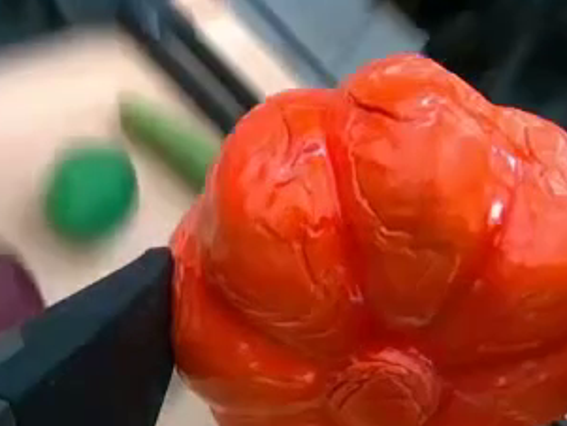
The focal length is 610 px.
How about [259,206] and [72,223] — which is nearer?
[259,206]

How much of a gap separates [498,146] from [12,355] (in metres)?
0.066

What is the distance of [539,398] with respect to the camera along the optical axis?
9.0cm

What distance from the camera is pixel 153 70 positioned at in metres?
0.634

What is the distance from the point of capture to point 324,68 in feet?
8.333

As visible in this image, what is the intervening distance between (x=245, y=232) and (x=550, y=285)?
1.64 inches

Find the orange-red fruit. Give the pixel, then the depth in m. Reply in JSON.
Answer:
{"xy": [394, 270], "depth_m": 0.080}

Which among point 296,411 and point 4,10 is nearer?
point 296,411

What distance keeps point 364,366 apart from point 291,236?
22 millimetres

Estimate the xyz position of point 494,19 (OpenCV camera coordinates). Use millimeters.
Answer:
(90, -82, 249)

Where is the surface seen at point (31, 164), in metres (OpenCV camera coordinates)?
(-0.198, -0.039, 0.495)

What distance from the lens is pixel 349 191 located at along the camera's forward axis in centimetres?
7.9

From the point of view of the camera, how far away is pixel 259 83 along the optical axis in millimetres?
722

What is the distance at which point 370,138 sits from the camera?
0.258 ft

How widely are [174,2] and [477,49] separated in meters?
0.506

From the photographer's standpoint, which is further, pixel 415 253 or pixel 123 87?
pixel 123 87

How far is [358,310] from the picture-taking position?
0.275ft

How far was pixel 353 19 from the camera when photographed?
2.927 m
